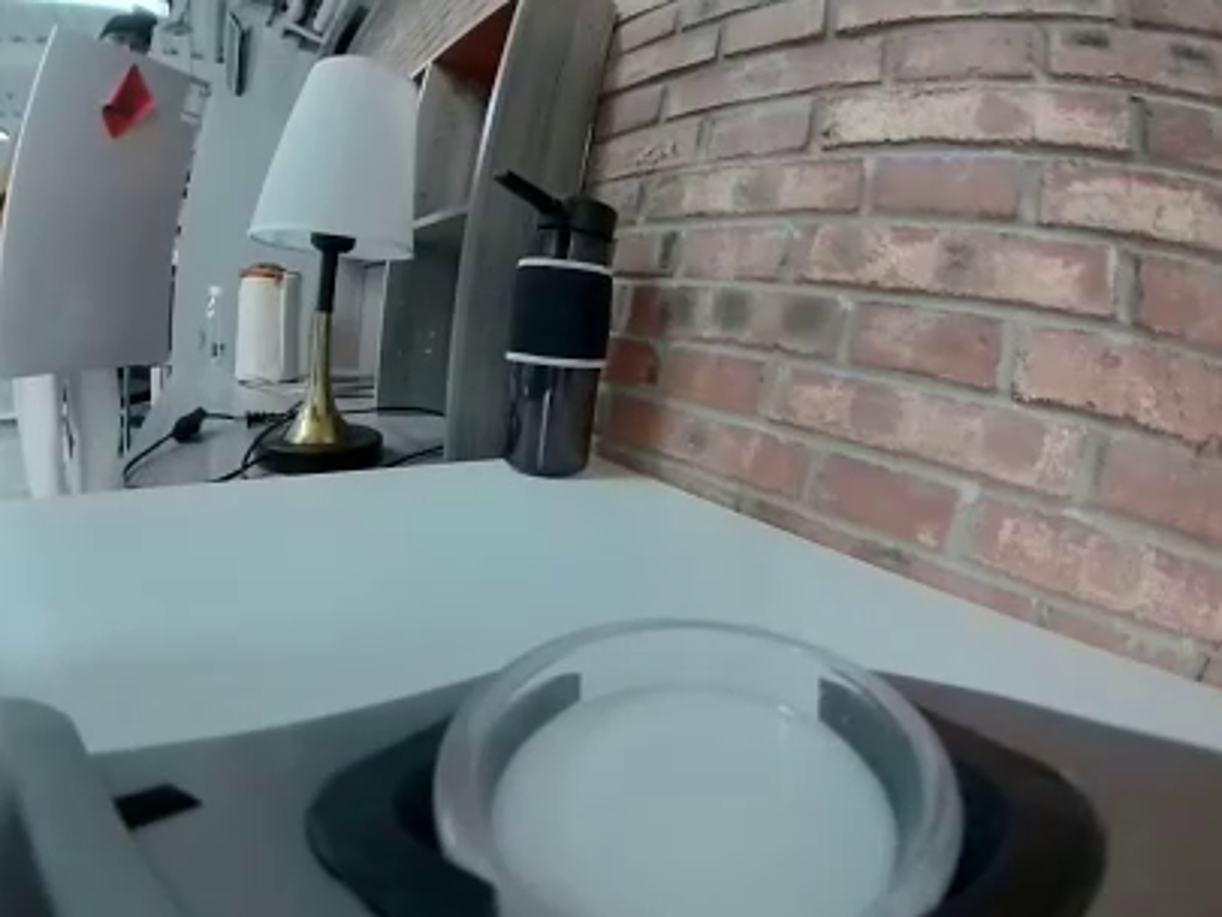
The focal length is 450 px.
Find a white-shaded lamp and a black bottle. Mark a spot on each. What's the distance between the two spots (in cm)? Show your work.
White-shaded lamp: pixel (333, 194), depth ≈ 29.3 cm
Black bottle: pixel (562, 294), depth ≈ 36.5 cm
Difference across the image ≈ 20.3 cm
Depth difference = 36.5 − 29.3 = 7.2 cm
Distance = √(difference across the image² + depth difference²) = √(20.3² + 7.2²) = 21.5 cm
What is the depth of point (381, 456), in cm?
42.2
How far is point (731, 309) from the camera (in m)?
0.394
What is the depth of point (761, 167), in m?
0.362
